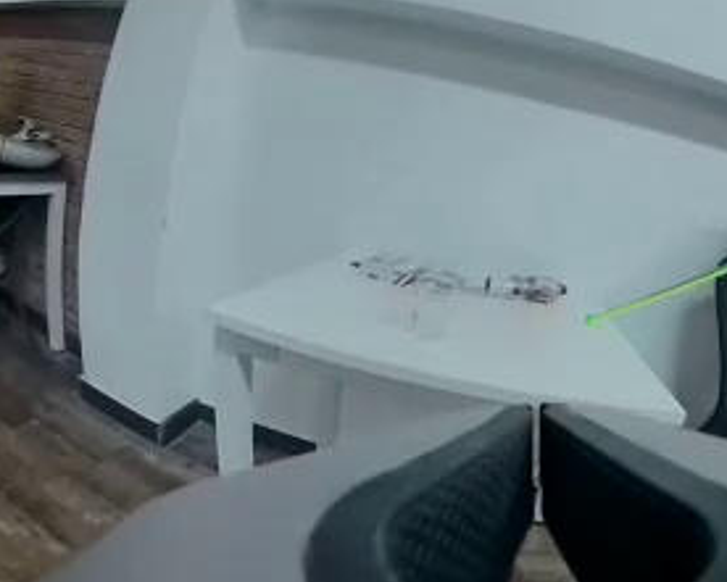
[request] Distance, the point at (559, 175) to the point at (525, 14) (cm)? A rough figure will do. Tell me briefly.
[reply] Looks like 47 cm.
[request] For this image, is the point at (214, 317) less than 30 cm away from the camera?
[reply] no
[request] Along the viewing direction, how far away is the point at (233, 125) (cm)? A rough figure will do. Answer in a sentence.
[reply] That's 130 cm.
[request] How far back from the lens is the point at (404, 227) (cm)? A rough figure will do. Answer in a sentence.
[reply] The point at (404, 227) sits about 118 cm away.
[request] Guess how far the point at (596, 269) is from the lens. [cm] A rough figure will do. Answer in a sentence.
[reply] The camera is 103 cm from the point at (596, 269).
